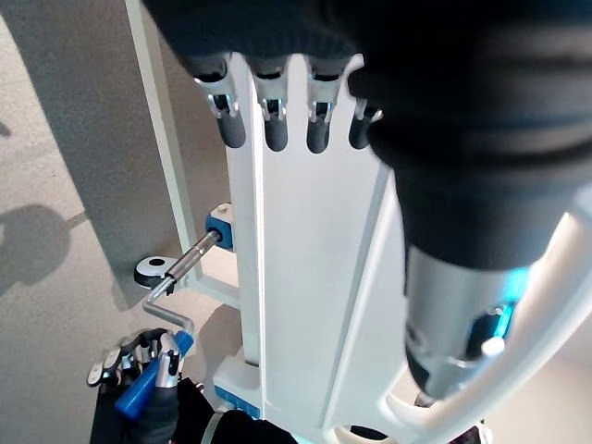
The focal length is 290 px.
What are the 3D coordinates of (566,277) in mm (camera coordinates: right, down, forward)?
(137, 22, 151)

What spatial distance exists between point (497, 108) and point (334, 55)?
47 millimetres

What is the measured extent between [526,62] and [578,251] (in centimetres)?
15.2

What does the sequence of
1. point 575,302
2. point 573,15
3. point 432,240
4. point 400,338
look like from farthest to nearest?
point 400,338
point 575,302
point 432,240
point 573,15

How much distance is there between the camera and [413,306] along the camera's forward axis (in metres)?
0.07

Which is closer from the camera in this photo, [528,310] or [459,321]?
[459,321]

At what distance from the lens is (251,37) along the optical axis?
0.220 ft

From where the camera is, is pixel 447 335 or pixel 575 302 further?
pixel 575 302

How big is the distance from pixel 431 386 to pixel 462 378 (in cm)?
1.0

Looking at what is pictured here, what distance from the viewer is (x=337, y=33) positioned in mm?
60

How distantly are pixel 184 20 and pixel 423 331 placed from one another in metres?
0.09

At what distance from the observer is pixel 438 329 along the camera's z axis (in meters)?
0.07

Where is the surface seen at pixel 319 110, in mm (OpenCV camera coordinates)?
(9, -66, 155)

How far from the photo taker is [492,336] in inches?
2.58

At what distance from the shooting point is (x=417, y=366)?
82mm

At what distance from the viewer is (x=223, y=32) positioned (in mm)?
66

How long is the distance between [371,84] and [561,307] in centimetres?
17.1

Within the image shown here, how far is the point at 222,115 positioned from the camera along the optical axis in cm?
14.3

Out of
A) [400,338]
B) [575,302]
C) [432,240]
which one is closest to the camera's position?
[432,240]

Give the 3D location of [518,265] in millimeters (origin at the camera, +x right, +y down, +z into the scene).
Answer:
(41, 6, 55)

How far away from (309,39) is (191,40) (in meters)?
0.03

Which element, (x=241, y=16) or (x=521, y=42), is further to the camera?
(x=241, y=16)

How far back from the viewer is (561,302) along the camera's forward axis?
0.507 ft
